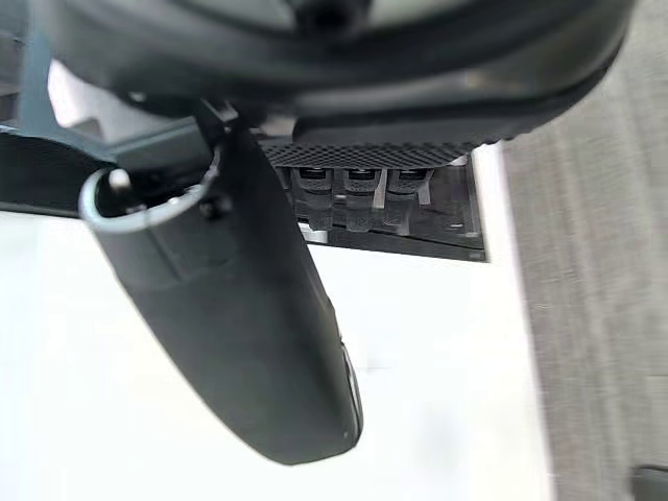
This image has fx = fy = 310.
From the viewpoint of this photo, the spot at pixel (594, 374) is 51.0 cm away.
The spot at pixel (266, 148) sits 6.6 cm from the camera.
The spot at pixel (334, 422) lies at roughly 7.4 cm from the camera.
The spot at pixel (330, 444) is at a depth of 7.6 cm.
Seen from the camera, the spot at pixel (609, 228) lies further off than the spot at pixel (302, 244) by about 44.3 cm.
